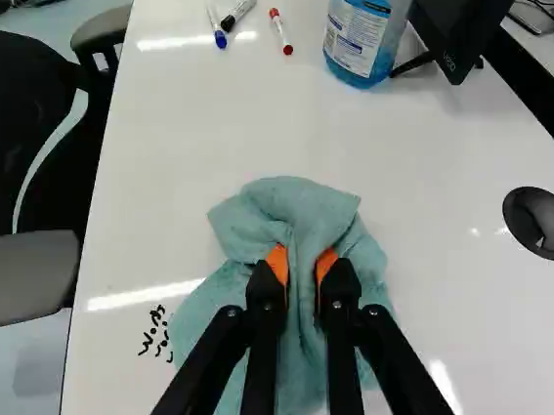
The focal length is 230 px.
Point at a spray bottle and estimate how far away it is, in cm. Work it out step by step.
Position in the image: (362, 31)
Endpoints: (327, 22), (403, 31)
Apparent span = √((403 − 327)² + (31 − 22)²) = 77 px
Real span ≈ 10.2 cm
Distance = focal length × real span / apparent span = 230 × 10.2 / 77 = 30.5 cm
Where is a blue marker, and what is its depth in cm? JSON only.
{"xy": [216, 27], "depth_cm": 39.7}
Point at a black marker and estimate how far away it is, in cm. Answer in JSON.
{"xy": [239, 13], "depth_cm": 42.1}
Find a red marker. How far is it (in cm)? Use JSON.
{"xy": [280, 31], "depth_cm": 39.0}
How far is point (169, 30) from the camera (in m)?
0.412
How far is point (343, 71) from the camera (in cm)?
34.3
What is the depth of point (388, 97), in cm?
34.2
